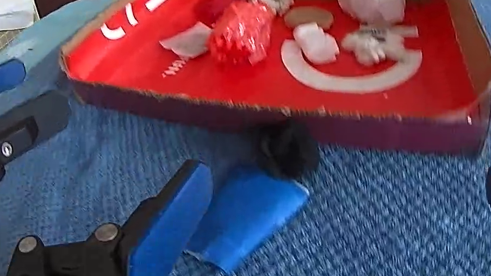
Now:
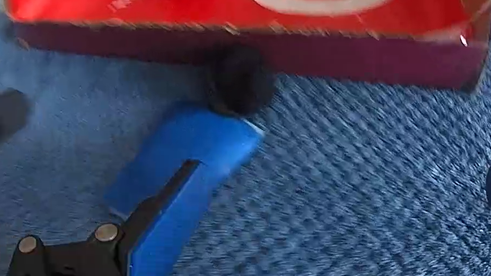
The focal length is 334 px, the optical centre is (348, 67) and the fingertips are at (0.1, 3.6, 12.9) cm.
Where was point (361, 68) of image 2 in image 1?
[387, 140]
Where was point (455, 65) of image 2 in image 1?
[464, 138]
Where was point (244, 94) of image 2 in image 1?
[294, 161]
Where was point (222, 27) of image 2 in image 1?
[278, 109]
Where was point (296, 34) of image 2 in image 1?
[336, 116]
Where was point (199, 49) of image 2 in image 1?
[254, 124]
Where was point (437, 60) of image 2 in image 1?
[449, 135]
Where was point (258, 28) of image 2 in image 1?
[306, 111]
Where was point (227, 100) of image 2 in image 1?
[280, 166]
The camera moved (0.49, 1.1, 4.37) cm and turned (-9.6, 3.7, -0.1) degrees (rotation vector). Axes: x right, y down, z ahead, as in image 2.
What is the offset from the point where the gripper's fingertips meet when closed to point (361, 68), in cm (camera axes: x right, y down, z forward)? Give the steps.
In image 1: (387, 140)
Lens distortion: too large to triangulate
Depth by eye ~ 16.8 cm
Right of the camera = (x - centre x) * depth / focal length = (361 - 348) * 16.8 / 334 = 0.7 cm
Down from the camera = (y - centre y) * depth / focal length = (68 - 67) * 16.8 / 334 = 0.1 cm
From the fingertips = (right, down, depth) - fingertips = (0.7, 0.1, 16.8) - (0.1, 3.6, 12.9) = (0.6, -3.5, 3.9) cm
Between the fingers? no
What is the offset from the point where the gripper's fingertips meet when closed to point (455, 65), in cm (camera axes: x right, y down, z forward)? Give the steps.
In image 1: (464, 138)
Lens distortion: too large to triangulate
Depth by eye ~ 15.9 cm
Right of the camera ~ 5.3 cm
Down from the camera ~ -0.1 cm
From the fingertips = (right, down, depth) - fingertips = (5.3, -0.1, 15.9) - (0.1, 3.6, 12.9) = (5.2, -3.7, 3.0) cm
Between the fingers? no
